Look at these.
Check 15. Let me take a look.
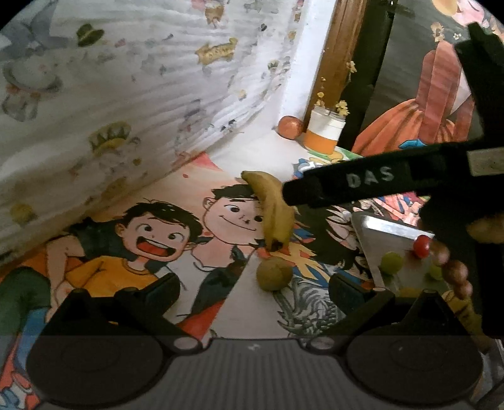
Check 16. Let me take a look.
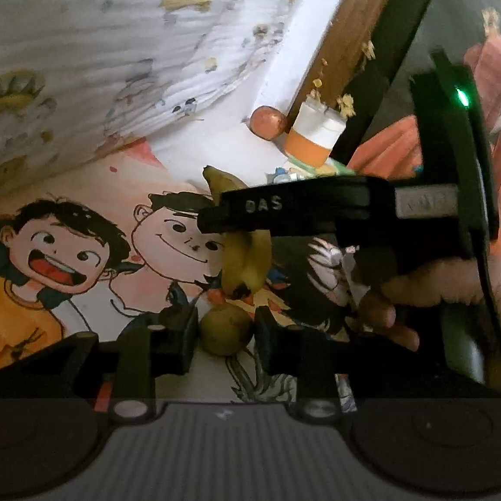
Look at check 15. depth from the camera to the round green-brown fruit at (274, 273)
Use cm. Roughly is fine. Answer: 17
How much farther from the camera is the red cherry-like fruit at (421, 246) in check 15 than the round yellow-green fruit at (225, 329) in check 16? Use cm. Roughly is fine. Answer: 11
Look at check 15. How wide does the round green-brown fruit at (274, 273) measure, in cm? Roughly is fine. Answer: 3
